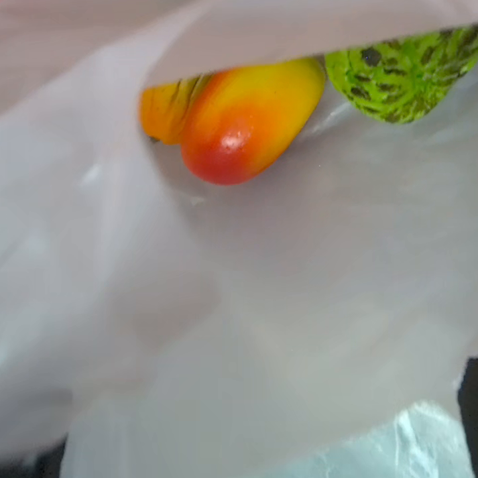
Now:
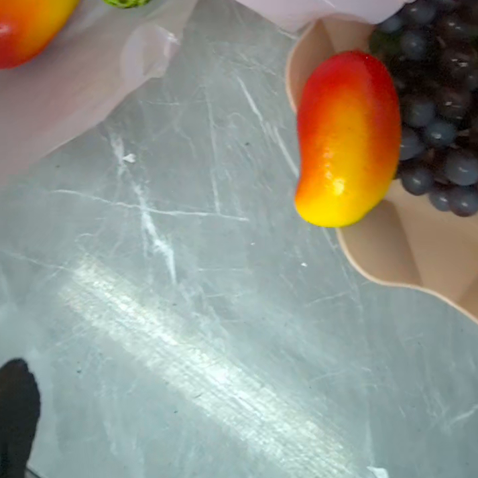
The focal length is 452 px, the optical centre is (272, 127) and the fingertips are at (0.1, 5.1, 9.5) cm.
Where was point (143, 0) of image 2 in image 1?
[420, 114]
